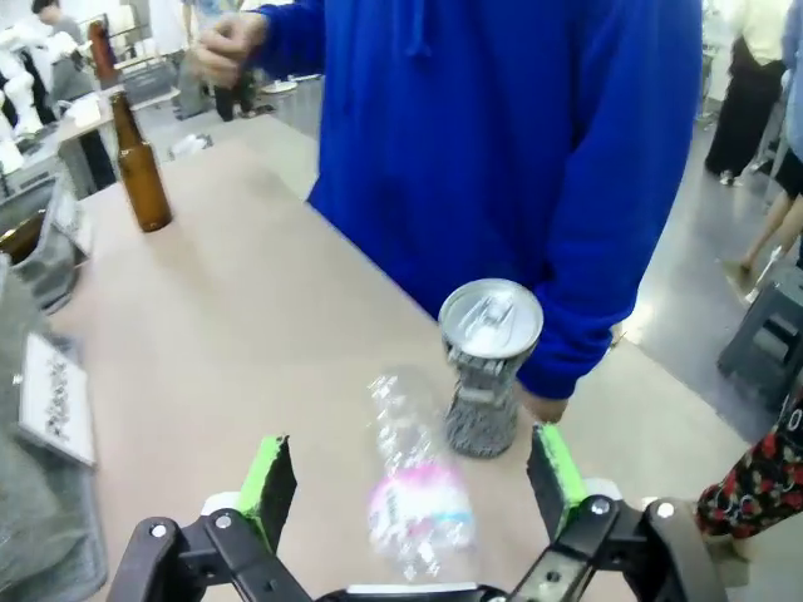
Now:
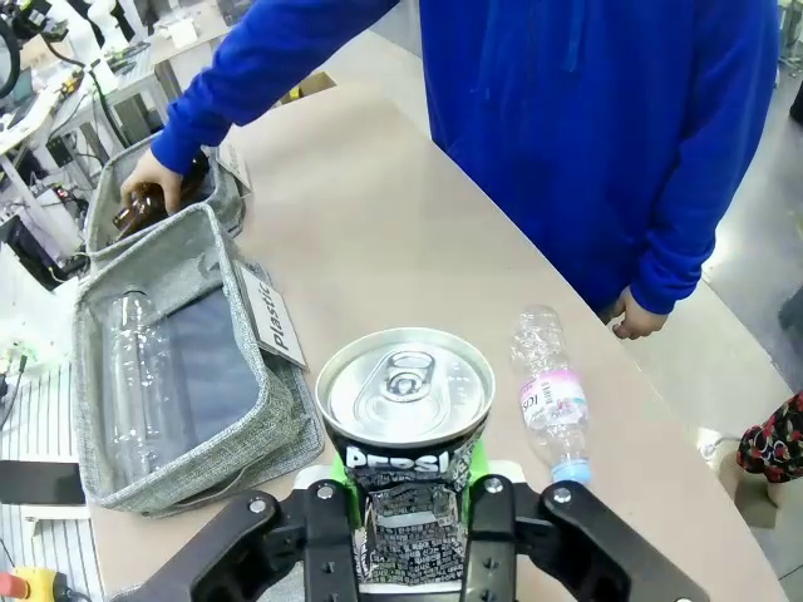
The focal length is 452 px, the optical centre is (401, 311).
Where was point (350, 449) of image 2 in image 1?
moved
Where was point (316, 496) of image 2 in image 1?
on the gripper
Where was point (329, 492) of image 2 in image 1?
on the gripper
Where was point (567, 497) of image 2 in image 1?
on the gripper
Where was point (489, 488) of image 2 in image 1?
on the gripper
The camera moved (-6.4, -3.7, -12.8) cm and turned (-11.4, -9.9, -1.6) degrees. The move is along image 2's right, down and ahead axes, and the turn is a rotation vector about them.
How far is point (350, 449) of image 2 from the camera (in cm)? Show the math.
Match in image 1: it moved, so can't triangulate
Estimated depth ≈ 11.2 cm
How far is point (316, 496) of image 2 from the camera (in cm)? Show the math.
Match in image 1: it moves with the camera, so can't triangulate
Estimated depth ≈ 10.3 cm
